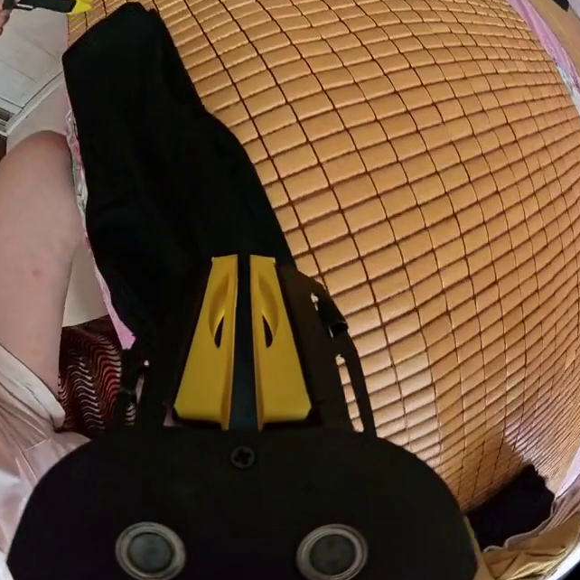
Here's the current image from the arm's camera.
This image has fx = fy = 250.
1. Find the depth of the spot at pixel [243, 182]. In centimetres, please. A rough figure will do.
22 centimetres
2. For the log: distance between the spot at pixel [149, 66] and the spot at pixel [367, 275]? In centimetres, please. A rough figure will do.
35 centimetres
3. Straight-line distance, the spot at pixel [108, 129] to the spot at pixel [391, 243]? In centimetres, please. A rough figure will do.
34 centimetres
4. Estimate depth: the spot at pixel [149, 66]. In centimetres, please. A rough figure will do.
19 centimetres
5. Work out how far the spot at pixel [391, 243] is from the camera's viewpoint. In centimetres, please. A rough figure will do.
24 centimetres
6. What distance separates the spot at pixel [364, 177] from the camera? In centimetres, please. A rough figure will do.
23 centimetres
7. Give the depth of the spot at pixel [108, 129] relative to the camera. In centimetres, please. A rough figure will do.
20 centimetres
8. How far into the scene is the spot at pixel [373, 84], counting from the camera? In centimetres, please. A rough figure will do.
21 centimetres
